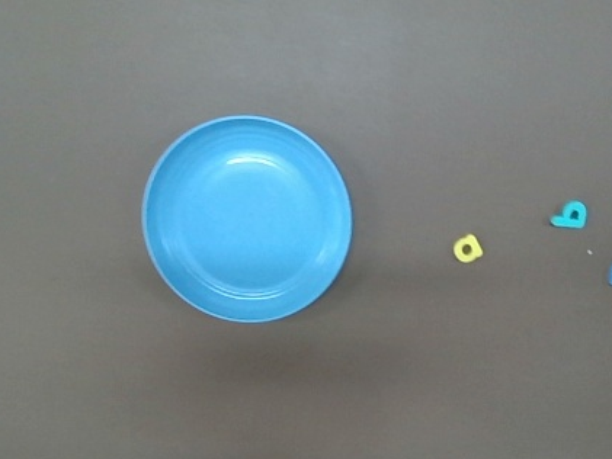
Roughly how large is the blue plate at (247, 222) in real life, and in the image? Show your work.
Actual size: about 19.8 cm
Edges: (143, 219), (351, 219)
Apparent size = 351 - 143 = 208 px
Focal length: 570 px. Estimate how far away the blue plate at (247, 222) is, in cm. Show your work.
Depth = focal length * actual size / apparent size = 570 * 19.8 / 208 = 54.3 cm
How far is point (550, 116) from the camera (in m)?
0.536
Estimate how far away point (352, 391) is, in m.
0.600
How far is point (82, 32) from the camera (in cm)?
51.9
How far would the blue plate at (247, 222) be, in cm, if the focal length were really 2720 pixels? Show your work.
Depth = focal length * actual size / apparent size = 2720 * 19.8 / 208 = 258.9 cm
